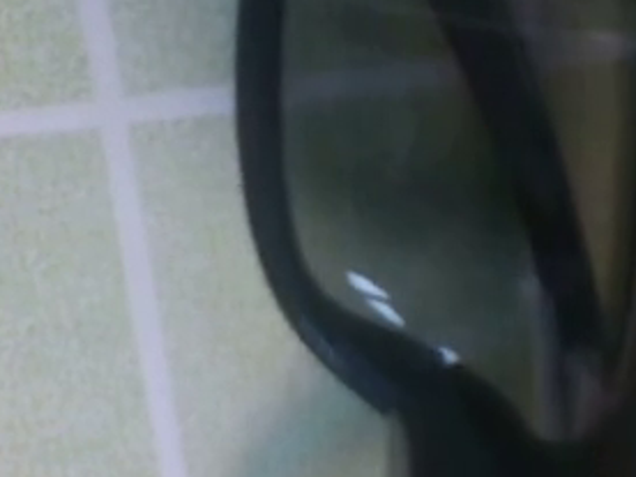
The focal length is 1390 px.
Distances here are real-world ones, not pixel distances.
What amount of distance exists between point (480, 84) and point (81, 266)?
1.75 inches

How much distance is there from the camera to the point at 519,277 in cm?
14.2

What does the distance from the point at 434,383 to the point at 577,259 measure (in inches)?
0.73

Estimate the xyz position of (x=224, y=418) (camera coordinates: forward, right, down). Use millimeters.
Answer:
(150, -10, 19)

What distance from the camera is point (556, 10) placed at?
0.434 feet

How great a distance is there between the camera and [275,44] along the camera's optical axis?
0.133 meters

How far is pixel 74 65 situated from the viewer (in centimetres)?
13.7

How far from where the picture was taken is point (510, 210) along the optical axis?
139 mm

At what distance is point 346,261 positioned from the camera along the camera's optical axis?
14.1 centimetres

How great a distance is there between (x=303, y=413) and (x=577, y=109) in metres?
0.043

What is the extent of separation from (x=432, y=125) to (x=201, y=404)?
0.039 metres

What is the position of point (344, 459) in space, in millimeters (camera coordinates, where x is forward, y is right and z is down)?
(152, 3, 24)

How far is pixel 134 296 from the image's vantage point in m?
0.145

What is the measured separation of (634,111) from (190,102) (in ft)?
0.139

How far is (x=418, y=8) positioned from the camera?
0.133m

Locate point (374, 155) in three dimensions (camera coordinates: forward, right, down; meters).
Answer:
(0.138, 0.005, -0.008)

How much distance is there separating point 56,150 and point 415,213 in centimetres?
3.7

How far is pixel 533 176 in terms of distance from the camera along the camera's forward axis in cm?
13.6
